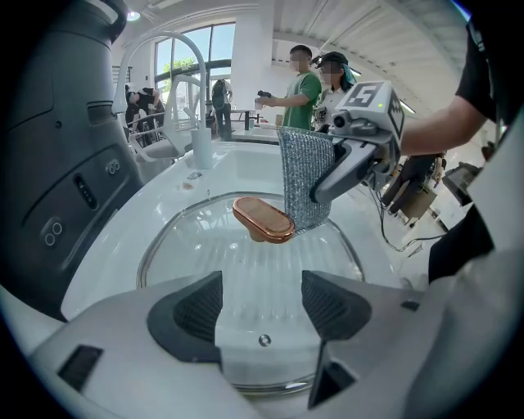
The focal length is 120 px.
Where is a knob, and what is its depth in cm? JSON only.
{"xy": [264, 220], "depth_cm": 11.5}
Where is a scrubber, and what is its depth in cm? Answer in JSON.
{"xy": [303, 181], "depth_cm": 13.7}
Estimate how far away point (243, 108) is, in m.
3.297
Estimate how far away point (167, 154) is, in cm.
71.0
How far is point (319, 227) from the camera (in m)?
0.229
